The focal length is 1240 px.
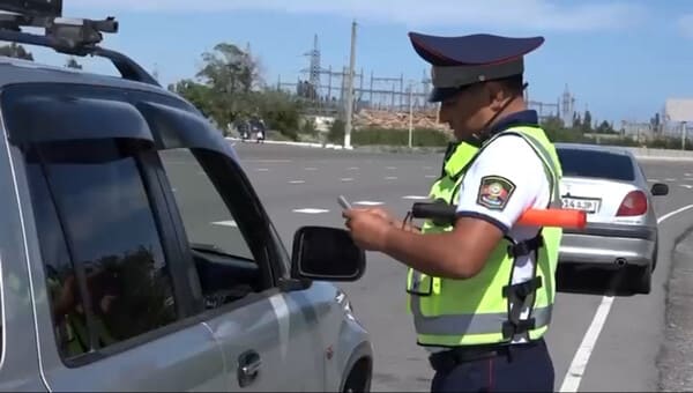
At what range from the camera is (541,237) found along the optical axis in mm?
3285

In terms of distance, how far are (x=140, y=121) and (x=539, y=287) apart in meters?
1.18

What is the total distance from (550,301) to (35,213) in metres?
1.41

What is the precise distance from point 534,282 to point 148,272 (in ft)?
3.41

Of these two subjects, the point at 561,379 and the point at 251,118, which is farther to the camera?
the point at 251,118

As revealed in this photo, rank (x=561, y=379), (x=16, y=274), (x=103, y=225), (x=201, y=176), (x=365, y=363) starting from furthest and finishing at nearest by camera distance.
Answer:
(x=561, y=379), (x=365, y=363), (x=201, y=176), (x=103, y=225), (x=16, y=274)

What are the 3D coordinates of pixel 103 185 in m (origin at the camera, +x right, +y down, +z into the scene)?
(-0.63, -0.03, 3.19)

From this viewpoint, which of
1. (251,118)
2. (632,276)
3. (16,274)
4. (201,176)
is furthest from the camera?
(251,118)

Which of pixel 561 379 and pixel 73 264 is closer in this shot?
pixel 73 264

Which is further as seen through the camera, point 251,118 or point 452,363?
point 251,118

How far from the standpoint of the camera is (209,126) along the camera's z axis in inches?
157

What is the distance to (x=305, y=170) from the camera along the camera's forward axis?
34781 millimetres

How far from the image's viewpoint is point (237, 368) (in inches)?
135

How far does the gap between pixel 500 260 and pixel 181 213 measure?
3.35 ft

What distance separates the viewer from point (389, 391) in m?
7.59

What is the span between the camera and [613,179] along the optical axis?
12977mm

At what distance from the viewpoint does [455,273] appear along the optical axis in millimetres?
3016

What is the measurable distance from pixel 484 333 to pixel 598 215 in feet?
31.9

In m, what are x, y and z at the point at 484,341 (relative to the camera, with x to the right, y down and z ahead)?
(0.36, 0.38, 3.27)

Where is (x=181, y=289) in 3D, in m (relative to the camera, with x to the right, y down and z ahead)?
(-0.47, 0.26, 3.51)

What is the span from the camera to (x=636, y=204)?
1273cm

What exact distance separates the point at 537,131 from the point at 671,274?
40.2ft

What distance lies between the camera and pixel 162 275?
11.3 feet
